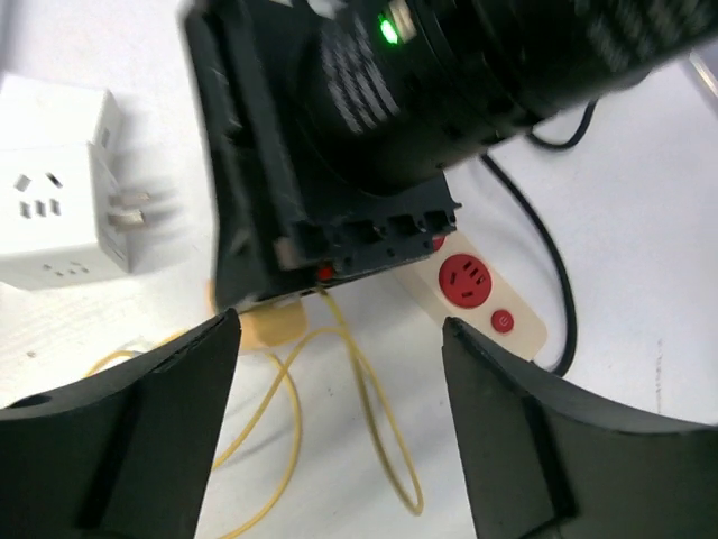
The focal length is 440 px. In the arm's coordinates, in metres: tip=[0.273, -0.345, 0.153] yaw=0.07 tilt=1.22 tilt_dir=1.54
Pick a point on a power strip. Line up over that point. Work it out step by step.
Power strip: at (454, 283)
Going straight down, the gripper lands at: (293, 367)
Error right in the picture ≈ 0.095 m
Error up in the picture ≈ 0.052 m
Picture right, in the arm's axes = (cos(yaw), sin(yaw)) = (cos(0.07), sin(0.07)) = (0.998, 0.070)
Picture up, in the arm's axes = (-sin(yaw), cos(yaw)) = (-0.070, 0.998)
Move = error right * picture right + error up * picture up = 0.095 * (0.998, 0.070) + 0.052 * (-0.070, 0.998) = (0.091, 0.059) m
New position = tip + move = (0.273, -0.345) + (0.091, 0.059) = (0.364, -0.286) m
Length of the move = sqrt(0.091^2 + 0.059^2) = 0.108 m
Already lined up (within 0.02 m)? 0.108 >= 0.02, so no
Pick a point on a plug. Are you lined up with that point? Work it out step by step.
Plug: at (63, 216)
Going straight down, the gripper lands at: (293, 367)
Error right in the picture ≈ -0.123 m
Error up in the picture ≈ 0.061 m
Picture right, in the arm's axes = (cos(yaw), sin(yaw)) = (cos(0.07), sin(0.07)) = (0.998, 0.070)
Picture up, in the arm's axes = (-sin(yaw), cos(yaw)) = (-0.070, 0.998)
Move = error right * picture right + error up * picture up = -0.123 * (0.998, 0.070) + 0.061 * (-0.070, 0.998) = (-0.127, 0.052) m
New position = tip + move = (0.273, -0.345) + (-0.127, 0.052) = (0.146, -0.293) m
Length of the move = sqrt((-0.127)^2 + 0.052^2) = 0.137 m
Lined up (within 0.02 m)? 0.137 >= 0.02, so no
